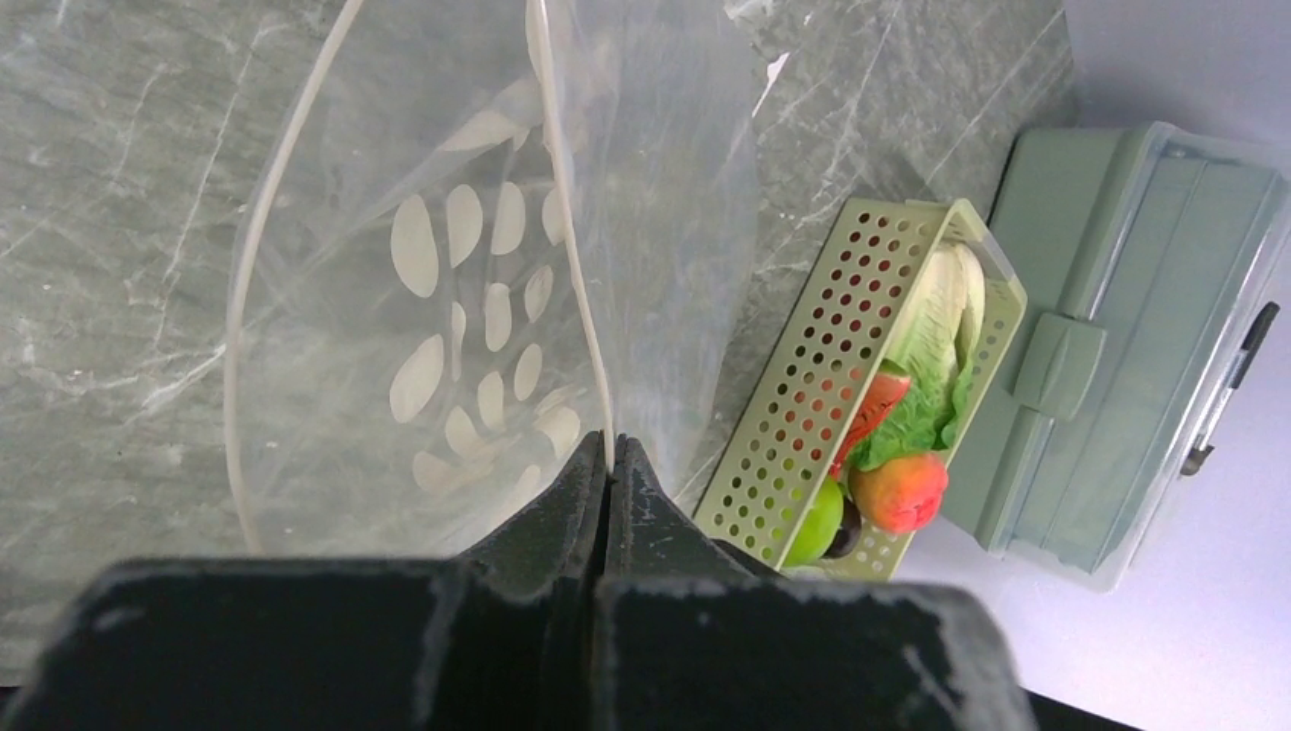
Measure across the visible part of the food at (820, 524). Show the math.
Actual size ≈ 6.3 cm
Opposite edges: (800, 564), (840, 485)
Size in the image = √((840 - 800)² + (564 - 485)²) = 89 px
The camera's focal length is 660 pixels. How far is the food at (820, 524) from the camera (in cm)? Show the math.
Distance = focal length · actual size / size in the image = 660 · 6.3 / 89 = 46.7 cm
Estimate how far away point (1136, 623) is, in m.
0.706
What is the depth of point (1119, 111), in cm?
68.0
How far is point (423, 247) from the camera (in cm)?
29.0
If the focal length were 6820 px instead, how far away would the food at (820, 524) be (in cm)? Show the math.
Distance = focal length · actual size / size in the image = 6820 · 6.3 / 89 = 482.8 cm
